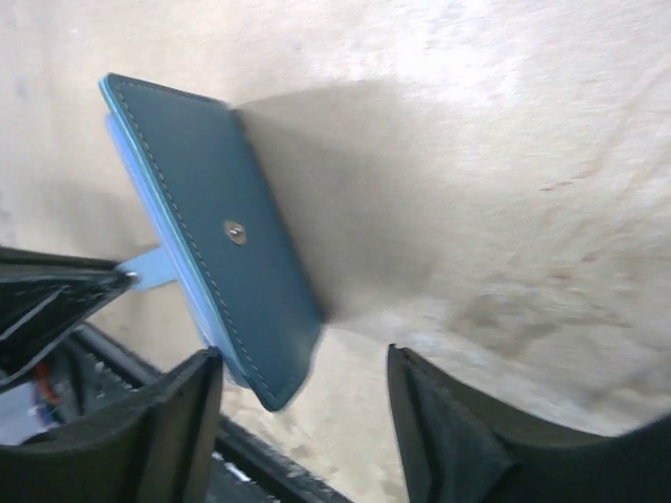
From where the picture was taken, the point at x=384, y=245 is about 17.0 cm away.
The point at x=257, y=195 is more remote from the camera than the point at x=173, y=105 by 3.5 cm.
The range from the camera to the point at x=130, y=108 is 12.6 cm.
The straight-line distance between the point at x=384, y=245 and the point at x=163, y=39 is 14.5 cm.
